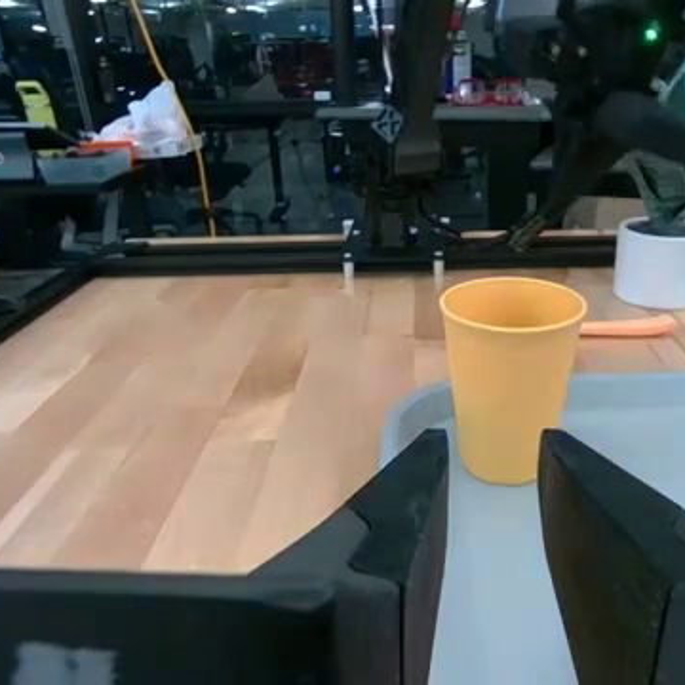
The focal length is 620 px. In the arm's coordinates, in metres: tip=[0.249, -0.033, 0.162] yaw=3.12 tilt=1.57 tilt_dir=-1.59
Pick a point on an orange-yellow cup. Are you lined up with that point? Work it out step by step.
Orange-yellow cup: pixel (503, 408)
Where the gripper would land if lowered vertically: below the picture
Error right in the picture ≈ 0.029 m
Error up in the picture ≈ 0.225 m
Picture right, in the arm's axes = (cos(yaw), sin(yaw)) = (cos(3.12), sin(3.12)) = (-1.000, 0.022)
Picture up, in the arm's axes = (-sin(yaw), cos(yaw)) = (-0.022, -1.000)
Move = error right · picture right + error up · picture up = 0.029 · (-1.000, 0.022) + 0.225 · (-0.022, -1.000) = (-0.034, -0.224) m
Goal = tip + move = (0.249, -0.033) + (-0.034, -0.224) = (0.215, -0.257) m
Length of the move = √((-0.034)² + (-0.224)²) = 0.227 m
Lined up (within 0.02 m)? 0.227 ≥ 0.02, so no
